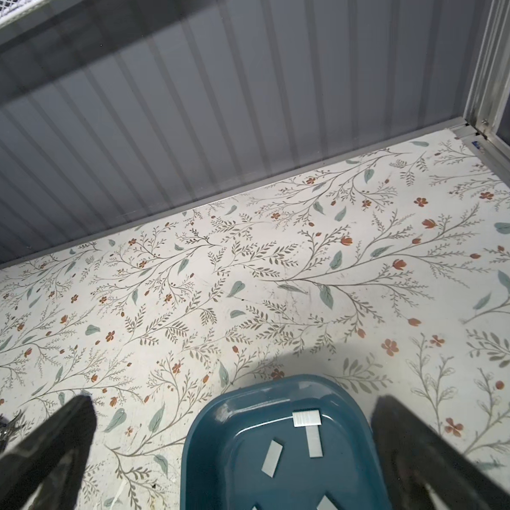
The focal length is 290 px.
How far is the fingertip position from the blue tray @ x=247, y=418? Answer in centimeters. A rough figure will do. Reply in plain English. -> Distance from the claw tips to the blue tray @ x=247, y=418 is estimated at 24 cm.
